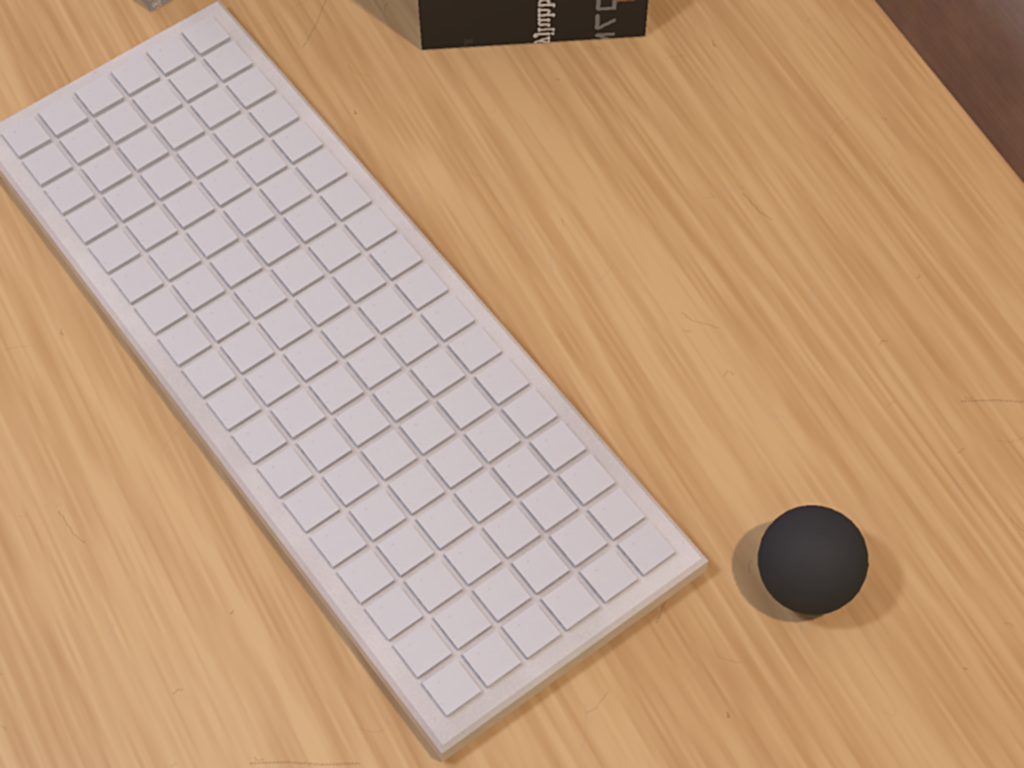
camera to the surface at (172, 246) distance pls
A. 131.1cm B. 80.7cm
B.
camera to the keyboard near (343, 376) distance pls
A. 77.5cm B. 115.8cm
A.
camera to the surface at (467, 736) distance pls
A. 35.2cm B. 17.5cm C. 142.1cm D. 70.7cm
D.
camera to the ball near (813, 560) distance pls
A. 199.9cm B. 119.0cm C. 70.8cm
C.
